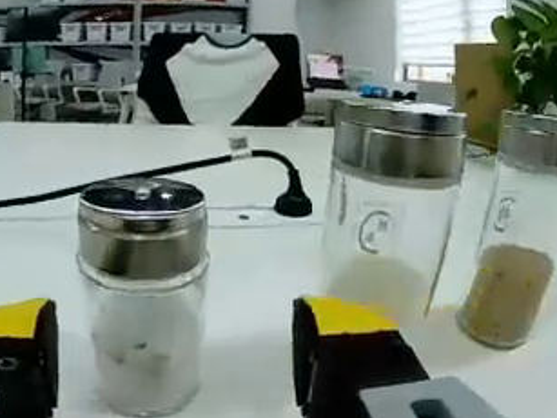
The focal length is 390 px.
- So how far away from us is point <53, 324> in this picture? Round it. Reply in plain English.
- It's roughly 4 inches from the lens.
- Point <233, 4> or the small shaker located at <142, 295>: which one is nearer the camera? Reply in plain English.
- The small shaker located at <142, 295>.
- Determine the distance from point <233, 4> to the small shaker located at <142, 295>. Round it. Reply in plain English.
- Roughly 198 inches.
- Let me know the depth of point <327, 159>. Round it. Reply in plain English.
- About 25 inches.
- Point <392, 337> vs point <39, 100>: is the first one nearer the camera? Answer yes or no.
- yes
